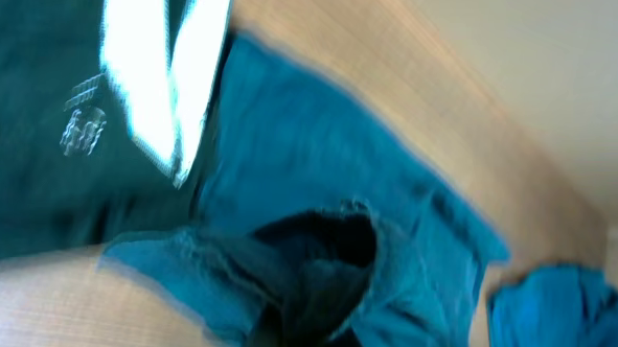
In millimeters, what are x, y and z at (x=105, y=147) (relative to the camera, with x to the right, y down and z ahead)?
(-104, -13, 171)

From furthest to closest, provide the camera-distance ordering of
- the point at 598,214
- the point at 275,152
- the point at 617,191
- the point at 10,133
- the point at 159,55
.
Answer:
1. the point at 598,214
2. the point at 617,191
3. the point at 275,152
4. the point at 159,55
5. the point at 10,133

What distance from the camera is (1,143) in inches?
5.84

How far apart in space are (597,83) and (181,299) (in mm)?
551

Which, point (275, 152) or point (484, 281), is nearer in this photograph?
point (275, 152)

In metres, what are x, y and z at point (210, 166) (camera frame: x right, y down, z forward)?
(-0.078, -0.005, 0.268)

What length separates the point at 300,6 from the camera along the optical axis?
339 mm

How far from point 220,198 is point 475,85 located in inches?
16.86

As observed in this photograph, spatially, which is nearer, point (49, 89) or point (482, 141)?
point (49, 89)

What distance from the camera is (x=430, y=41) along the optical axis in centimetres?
45.3

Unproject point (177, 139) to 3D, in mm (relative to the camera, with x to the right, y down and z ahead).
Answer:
(-79, -20, 203)

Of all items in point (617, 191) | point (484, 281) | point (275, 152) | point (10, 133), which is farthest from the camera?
point (617, 191)

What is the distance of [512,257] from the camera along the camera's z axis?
55.1 cm

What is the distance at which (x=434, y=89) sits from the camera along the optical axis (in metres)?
0.454

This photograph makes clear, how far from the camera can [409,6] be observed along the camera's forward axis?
0.431m

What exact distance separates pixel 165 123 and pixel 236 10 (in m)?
0.155

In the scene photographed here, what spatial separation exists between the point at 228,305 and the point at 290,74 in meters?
0.206

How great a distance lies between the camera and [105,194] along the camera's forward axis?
0.712 ft

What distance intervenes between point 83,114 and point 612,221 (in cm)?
104.4

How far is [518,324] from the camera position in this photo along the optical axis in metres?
0.522

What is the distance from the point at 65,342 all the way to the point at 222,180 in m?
0.149

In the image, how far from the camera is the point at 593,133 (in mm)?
534
